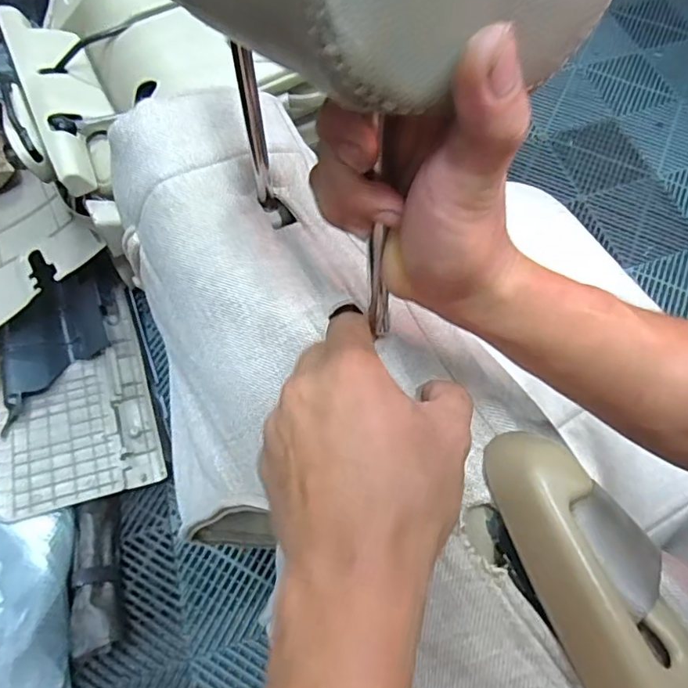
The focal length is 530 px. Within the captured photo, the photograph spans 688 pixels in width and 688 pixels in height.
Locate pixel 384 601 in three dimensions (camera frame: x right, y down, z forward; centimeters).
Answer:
(1.5, 8.4, 18.6)

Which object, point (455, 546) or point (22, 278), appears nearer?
point (455, 546)

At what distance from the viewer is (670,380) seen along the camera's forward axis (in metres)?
0.25

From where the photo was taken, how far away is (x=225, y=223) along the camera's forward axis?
1.138ft

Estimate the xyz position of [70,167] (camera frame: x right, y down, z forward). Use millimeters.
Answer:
(-362, -243, 713)

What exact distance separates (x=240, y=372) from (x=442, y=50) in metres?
0.24

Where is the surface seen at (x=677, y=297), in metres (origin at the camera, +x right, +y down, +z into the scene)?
(0.695, -0.101, 1.036)

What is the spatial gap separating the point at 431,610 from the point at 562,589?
0.06 metres

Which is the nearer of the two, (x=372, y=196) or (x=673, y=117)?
(x=372, y=196)

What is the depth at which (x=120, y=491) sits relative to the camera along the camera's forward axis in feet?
2.95

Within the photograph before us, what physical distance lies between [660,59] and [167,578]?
5.168ft

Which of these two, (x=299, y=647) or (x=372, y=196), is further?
(x=372, y=196)

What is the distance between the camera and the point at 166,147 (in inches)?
14.49

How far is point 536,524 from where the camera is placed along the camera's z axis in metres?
0.26

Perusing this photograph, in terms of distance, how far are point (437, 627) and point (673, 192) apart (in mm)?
1221

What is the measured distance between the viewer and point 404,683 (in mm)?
175

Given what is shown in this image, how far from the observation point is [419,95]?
154 mm

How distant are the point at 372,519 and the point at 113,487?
806 millimetres

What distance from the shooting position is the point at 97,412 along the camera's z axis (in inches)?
38.09

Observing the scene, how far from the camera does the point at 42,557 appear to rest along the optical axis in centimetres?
81.3

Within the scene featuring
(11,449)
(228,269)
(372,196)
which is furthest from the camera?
(11,449)

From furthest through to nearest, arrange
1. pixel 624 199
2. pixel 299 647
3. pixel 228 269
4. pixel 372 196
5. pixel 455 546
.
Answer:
pixel 624 199
pixel 228 269
pixel 455 546
pixel 372 196
pixel 299 647

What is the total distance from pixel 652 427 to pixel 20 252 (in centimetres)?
103.0
